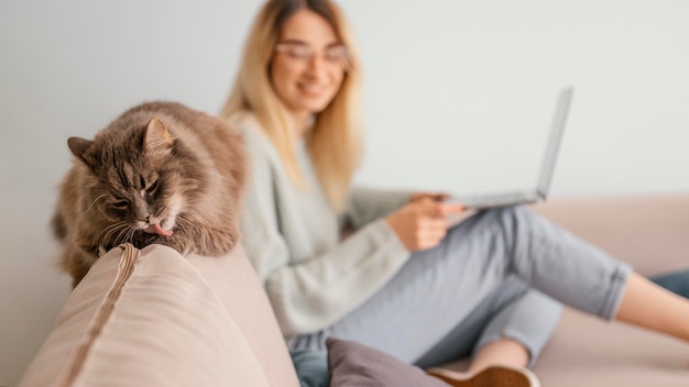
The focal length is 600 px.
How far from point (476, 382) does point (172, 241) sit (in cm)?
65

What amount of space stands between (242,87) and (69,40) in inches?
16.2

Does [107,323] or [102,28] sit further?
[102,28]

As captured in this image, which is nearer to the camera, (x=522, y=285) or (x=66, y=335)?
(x=66, y=335)

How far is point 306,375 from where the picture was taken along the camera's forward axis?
1080 millimetres

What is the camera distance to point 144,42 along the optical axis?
59.7 inches

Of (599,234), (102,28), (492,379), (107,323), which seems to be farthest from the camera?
(599,234)

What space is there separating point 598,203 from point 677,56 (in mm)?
617

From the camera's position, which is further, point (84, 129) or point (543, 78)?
point (543, 78)

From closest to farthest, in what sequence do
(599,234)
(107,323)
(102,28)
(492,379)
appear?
(107,323) → (492,379) → (102,28) → (599,234)

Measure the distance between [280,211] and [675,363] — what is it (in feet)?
3.10

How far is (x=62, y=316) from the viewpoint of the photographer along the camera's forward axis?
68 centimetres

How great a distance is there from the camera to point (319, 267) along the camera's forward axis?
4.47 feet

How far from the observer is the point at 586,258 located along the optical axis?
4.34ft

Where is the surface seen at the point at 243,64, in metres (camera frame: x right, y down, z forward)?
(-0.25, -0.32, 1.47)

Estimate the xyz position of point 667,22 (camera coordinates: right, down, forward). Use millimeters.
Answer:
(1082, -573, 1997)

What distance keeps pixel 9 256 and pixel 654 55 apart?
1.99m

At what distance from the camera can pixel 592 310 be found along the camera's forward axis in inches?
51.9

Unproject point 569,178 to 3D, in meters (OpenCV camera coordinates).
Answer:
(0.80, -0.05, 2.12)

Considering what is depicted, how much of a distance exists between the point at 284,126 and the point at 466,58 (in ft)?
2.69

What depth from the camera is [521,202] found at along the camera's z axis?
1.38m

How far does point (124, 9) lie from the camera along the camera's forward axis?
58.6 inches

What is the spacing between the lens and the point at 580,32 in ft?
6.57
